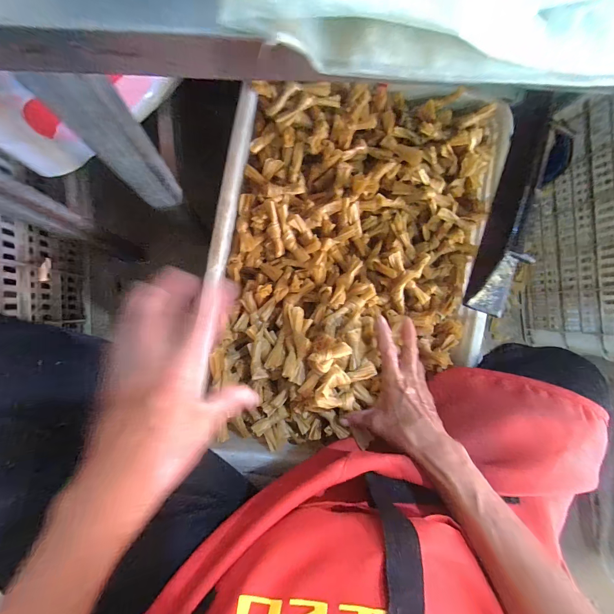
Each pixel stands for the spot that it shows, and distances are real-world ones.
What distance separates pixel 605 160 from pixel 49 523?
86.8 cm

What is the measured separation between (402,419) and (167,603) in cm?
24.7

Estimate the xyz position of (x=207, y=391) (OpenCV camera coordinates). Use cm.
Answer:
(-7.1, 6.1, 22.3)

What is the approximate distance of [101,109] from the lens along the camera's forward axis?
197mm

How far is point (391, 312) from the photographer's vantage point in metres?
0.42

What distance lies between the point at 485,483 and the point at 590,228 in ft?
1.87

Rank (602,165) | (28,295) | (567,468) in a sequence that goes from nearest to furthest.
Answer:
(567,468), (28,295), (602,165)

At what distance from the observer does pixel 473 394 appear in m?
0.38

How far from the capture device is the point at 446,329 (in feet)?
1.43

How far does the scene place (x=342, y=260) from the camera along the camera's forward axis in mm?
441

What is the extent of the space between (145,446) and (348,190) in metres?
0.37

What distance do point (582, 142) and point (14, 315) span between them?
3.220 feet

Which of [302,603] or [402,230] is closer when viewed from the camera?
[302,603]

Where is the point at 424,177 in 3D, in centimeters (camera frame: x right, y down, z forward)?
(15.7, -17.3, 41.6)

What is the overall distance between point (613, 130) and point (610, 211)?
13.5 cm

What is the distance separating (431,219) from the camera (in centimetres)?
44.0

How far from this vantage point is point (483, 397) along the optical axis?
14.59 inches

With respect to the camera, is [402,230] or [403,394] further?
[402,230]

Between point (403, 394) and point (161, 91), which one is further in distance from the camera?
point (161, 91)

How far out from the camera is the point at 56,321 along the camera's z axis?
1.659ft

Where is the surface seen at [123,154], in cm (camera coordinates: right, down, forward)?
(-15.0, -12.5, 25.7)

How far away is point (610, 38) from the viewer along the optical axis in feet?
0.38

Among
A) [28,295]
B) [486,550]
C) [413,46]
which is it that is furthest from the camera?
[28,295]
